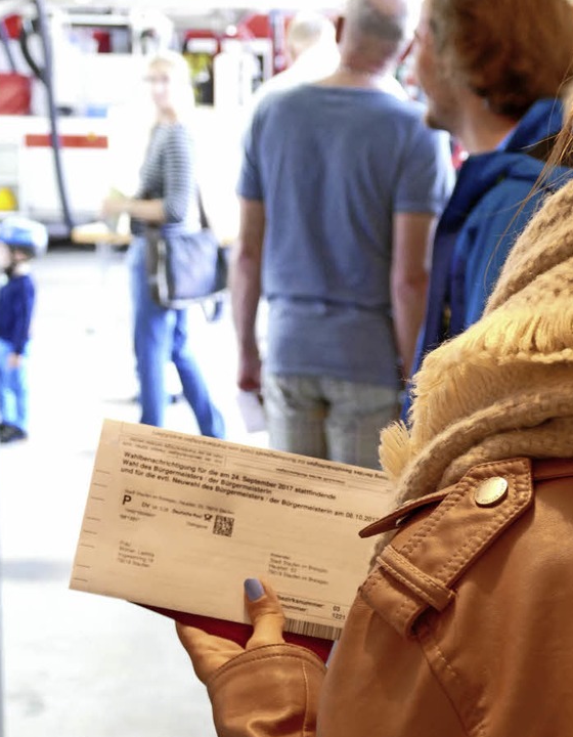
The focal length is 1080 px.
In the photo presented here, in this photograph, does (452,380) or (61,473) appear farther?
(61,473)

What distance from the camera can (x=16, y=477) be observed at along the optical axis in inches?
186

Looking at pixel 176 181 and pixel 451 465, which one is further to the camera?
pixel 176 181

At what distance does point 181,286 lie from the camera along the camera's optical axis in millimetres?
4034

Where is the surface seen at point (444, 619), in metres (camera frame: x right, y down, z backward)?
(0.08, 0.13, -0.57)

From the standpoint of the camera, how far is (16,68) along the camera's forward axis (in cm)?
1272

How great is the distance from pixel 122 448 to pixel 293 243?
4.98 feet

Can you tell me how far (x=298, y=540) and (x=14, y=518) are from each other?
3370 millimetres

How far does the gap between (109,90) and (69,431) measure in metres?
7.64

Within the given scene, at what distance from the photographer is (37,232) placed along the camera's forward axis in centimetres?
567

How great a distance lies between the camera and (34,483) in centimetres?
466

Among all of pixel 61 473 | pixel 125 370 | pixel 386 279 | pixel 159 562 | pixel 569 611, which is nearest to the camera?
pixel 569 611

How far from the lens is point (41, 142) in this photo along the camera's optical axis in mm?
12189

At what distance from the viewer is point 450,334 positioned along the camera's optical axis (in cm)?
161

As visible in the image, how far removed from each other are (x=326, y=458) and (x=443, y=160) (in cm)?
75

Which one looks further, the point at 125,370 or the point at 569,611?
the point at 125,370

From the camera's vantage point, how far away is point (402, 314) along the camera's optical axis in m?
2.42

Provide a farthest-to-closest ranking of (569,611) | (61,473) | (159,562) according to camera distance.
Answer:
(61,473), (159,562), (569,611)

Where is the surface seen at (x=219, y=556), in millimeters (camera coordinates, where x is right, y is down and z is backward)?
(-64, 179, -1032)

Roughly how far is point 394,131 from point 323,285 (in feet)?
1.22

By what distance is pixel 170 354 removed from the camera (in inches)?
171

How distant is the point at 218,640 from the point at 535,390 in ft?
1.58

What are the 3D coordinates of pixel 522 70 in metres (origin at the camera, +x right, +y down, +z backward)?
(0.37, -0.47, -1.72)
